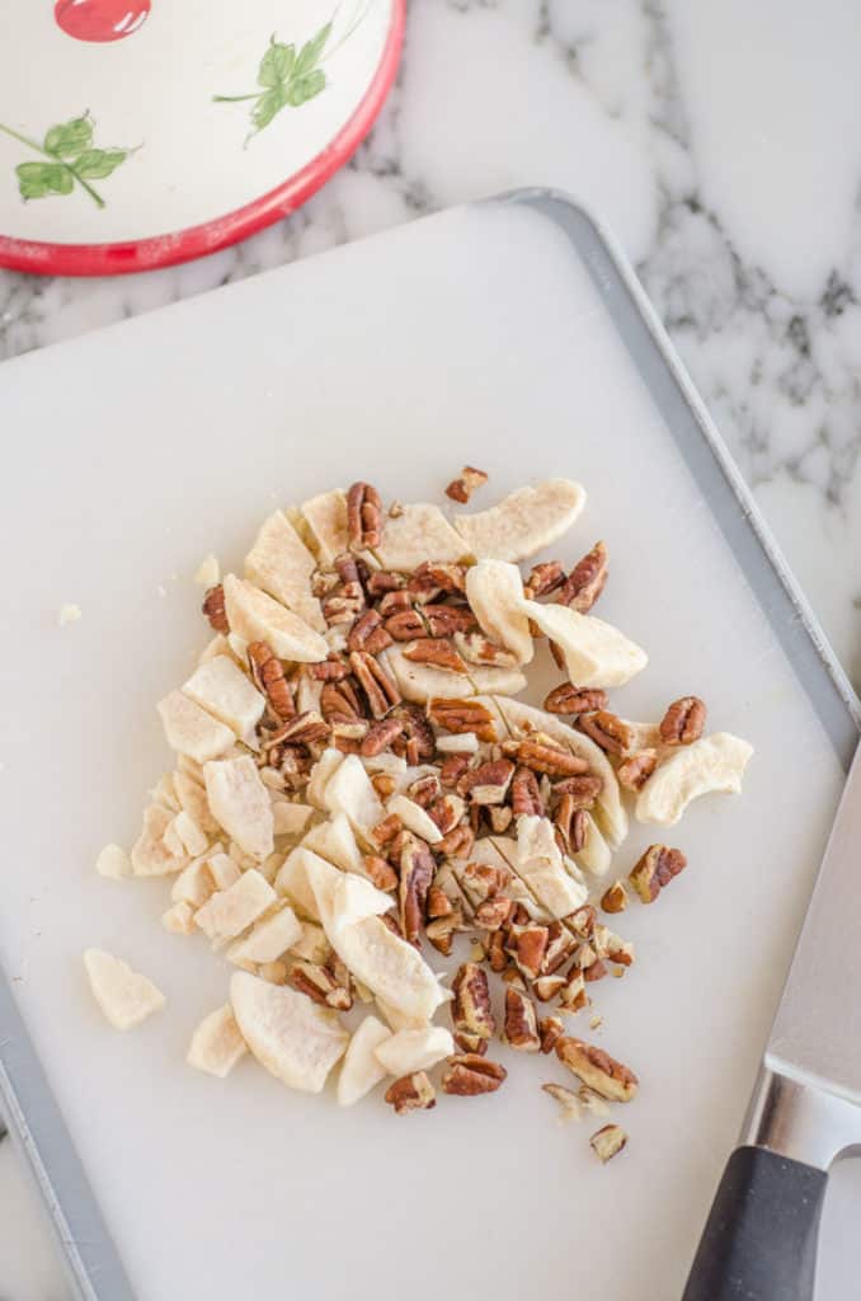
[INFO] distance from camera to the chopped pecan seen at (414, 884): 69 cm
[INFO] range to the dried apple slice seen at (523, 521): 74 cm
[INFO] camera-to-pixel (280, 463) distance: 76 cm
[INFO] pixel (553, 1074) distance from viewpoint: 70 cm
